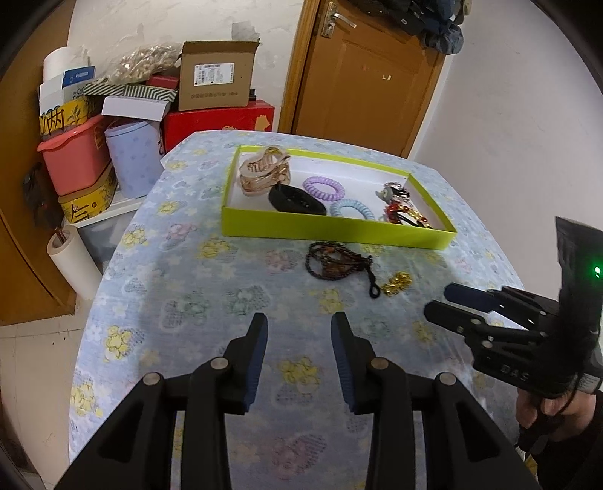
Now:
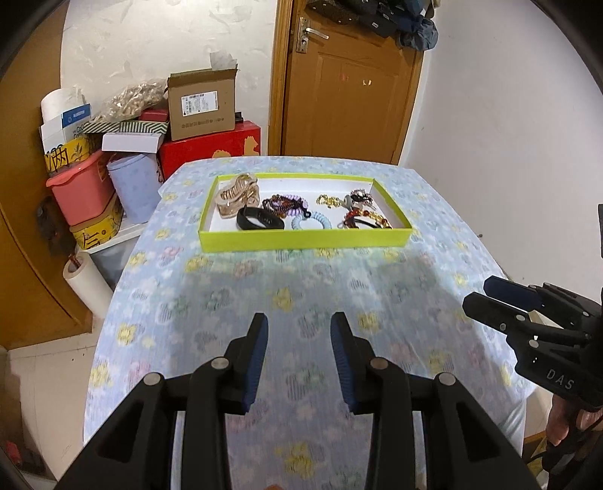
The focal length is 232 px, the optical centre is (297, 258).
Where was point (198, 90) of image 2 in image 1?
[214, 60]
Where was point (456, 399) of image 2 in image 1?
on the gripper
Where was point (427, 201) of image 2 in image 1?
[454, 204]
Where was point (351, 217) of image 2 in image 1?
[393, 212]
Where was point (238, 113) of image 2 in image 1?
[252, 90]
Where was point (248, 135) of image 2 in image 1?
[261, 113]
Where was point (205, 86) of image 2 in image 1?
[223, 56]
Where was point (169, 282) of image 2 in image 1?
[178, 272]
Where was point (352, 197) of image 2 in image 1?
[392, 189]
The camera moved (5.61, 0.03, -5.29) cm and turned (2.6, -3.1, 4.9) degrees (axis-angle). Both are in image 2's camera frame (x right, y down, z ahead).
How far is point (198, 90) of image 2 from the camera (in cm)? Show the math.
Same point in image 1: (214, 60)
Lens distortion: too large to triangulate
Estimated depth ≈ 58.2 cm
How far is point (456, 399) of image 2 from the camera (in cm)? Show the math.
Same point in image 1: it moves with the camera, so can't triangulate
Estimated depth ≈ 5.1 cm
